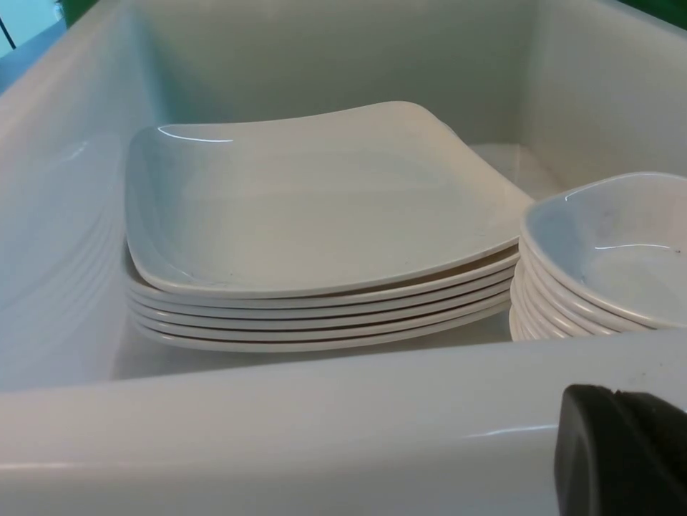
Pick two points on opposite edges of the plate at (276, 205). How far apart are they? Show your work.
Actual size ≈ 23.3 cm
Edges: (126, 222), (510, 182)
Apparent size = √((510 − 126)² + (222 − 182)²) = 386 px
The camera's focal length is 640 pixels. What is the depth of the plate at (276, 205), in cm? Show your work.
Distance from the camera = focal length × actual size ÷ apparent size = 640 × 23.3 ÷ 386 = 38.6 cm
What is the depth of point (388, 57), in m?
0.565
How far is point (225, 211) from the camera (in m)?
0.406
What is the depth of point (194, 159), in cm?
45.6
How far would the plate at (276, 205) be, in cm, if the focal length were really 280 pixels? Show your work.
Distance from the camera = focal length × actual size ÷ apparent size = 280 × 23.3 ÷ 386 = 16.9 cm
